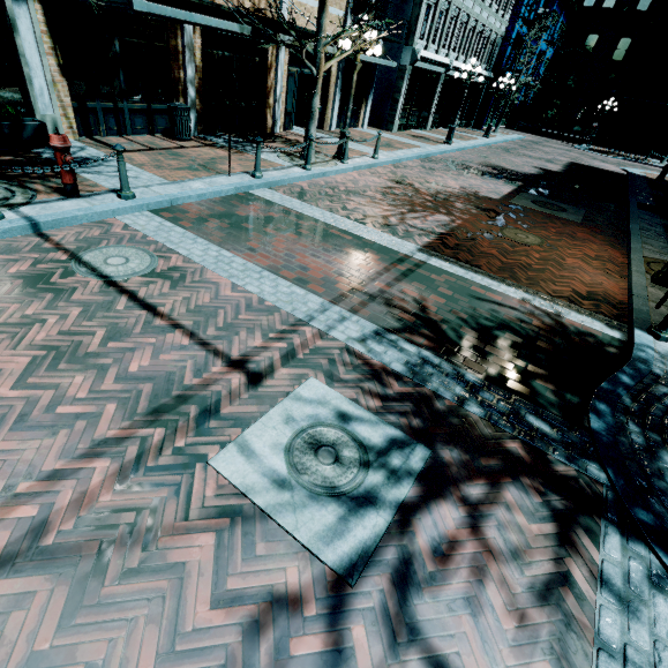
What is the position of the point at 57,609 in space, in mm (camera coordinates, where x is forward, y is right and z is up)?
(1966, -1515, -1505)

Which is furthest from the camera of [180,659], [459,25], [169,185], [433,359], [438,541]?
[459,25]

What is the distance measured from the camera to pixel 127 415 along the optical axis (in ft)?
9.97

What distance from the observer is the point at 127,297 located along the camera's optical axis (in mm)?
4374

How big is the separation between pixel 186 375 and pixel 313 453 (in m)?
1.46

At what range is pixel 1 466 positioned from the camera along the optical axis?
2524mm

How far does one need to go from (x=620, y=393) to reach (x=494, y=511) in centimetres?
254

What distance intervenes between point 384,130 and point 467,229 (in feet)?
48.1

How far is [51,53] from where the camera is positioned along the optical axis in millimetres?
8132

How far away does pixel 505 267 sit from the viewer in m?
7.18

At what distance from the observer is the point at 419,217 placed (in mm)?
8881

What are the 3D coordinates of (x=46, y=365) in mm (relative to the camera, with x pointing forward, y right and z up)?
(3323, -2659, -284)

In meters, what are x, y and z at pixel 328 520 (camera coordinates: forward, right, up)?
(2.62, -0.05, -1.32)

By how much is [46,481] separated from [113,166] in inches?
301

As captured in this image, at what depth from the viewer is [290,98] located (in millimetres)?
14858

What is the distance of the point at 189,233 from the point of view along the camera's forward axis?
6074mm

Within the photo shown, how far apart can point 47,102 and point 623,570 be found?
1231 cm

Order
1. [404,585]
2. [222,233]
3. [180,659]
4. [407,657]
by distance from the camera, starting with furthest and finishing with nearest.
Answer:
[222,233] → [404,585] → [407,657] → [180,659]

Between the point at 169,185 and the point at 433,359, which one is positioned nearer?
the point at 433,359

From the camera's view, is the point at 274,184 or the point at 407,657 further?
the point at 274,184

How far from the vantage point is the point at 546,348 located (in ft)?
16.4

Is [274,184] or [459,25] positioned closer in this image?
[274,184]

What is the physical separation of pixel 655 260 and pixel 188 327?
10048 millimetres
